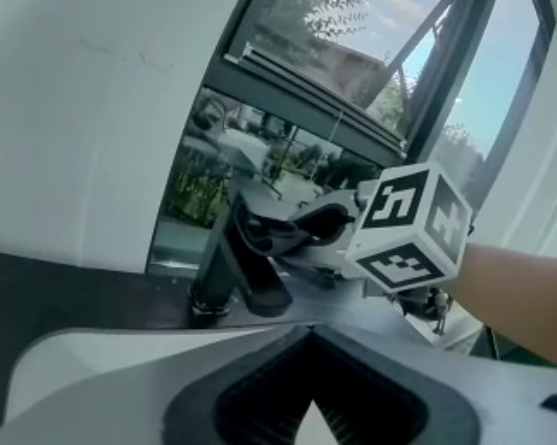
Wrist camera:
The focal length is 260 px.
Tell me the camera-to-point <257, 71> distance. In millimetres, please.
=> 558 mm.
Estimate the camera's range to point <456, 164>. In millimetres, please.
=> 1197 mm.
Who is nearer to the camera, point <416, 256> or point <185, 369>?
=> Point <185, 369>.
